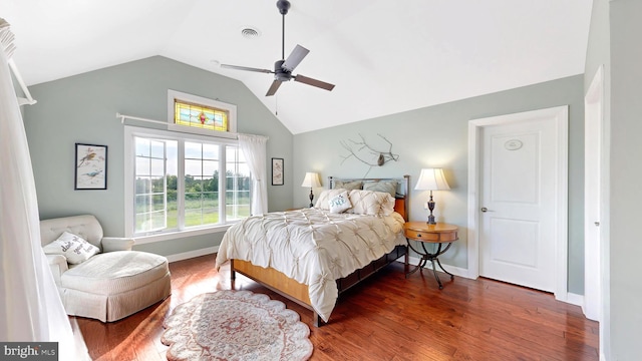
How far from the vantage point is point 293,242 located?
2.37m

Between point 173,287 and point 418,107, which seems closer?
point 173,287

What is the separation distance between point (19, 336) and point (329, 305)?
1.77 metres

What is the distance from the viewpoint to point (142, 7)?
2.11 meters

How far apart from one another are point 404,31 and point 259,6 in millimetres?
1605

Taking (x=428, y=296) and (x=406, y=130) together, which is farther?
(x=406, y=130)

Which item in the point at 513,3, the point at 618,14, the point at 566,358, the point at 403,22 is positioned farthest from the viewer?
the point at 403,22

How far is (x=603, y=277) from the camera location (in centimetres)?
158

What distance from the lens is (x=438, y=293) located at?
9.08ft

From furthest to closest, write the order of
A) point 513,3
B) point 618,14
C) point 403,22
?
point 403,22 → point 513,3 → point 618,14

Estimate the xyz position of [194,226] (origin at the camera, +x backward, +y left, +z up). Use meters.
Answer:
(-4.11, 2.16, -0.78)

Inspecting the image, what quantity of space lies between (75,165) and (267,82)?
115 inches

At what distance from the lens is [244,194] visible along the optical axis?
479cm

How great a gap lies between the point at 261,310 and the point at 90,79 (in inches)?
139

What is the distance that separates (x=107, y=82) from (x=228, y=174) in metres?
2.09

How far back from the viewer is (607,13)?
1.50 m

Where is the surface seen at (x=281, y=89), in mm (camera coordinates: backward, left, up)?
(-4422, 724, 1658)

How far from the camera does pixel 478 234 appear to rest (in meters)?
3.25

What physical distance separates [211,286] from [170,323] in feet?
2.52

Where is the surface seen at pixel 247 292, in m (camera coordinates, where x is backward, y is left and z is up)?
(-2.75, 0.84, -1.27)

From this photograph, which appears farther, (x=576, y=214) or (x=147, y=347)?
(x=576, y=214)

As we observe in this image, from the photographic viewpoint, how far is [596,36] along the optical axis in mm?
1843

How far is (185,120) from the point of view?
3.98 meters
